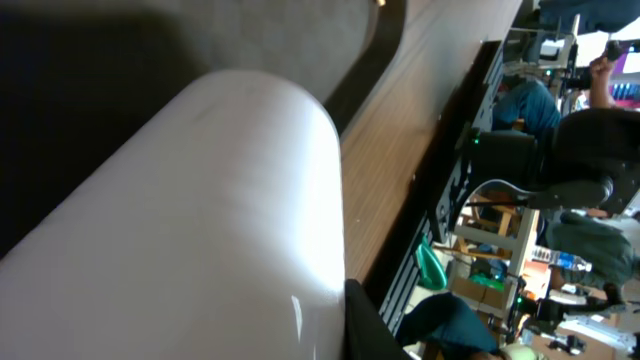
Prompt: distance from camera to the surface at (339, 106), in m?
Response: 0.186 m

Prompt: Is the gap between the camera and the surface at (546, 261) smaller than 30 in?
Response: no

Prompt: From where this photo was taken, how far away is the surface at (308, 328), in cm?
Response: 6.8 cm

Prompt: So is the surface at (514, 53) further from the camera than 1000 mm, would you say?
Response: yes

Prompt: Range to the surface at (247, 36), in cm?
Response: 13.3 cm

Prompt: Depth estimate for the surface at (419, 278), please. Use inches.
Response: 12.3 in

